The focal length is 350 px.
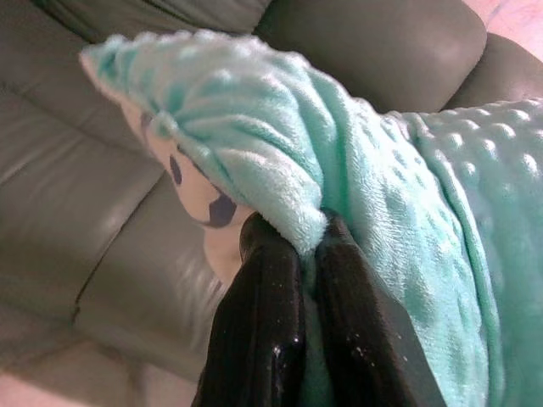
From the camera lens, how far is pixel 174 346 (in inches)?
20.51

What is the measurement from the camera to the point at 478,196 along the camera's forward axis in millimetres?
151

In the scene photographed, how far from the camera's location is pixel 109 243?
486mm

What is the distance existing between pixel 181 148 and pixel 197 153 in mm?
12

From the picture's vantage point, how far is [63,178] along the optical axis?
50.0 centimetres

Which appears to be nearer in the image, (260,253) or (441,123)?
(260,253)

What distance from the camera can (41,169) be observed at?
0.491 m

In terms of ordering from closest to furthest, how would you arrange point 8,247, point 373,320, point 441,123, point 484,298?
point 373,320 → point 484,298 → point 441,123 → point 8,247

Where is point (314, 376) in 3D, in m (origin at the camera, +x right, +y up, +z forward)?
(0.007, -0.032, 0.063)

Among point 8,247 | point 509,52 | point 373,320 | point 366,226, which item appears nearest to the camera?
point 373,320

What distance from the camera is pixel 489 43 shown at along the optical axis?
2.934ft

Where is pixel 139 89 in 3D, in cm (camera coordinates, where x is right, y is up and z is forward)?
(-5.5, 4.5, 13.8)

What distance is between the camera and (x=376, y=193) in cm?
10.4

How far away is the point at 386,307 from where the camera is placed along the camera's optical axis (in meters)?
0.063

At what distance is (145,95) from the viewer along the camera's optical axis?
0.134 meters

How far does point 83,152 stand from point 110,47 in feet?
1.514

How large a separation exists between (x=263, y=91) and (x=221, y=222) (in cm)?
4.4

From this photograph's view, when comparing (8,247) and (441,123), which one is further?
(8,247)

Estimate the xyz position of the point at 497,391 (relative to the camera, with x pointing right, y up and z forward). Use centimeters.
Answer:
(7.5, -6.4, 11.6)

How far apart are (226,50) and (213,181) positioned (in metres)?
0.058

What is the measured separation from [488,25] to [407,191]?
1138 mm

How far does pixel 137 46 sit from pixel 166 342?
18.52 inches

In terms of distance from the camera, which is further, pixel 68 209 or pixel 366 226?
pixel 68 209
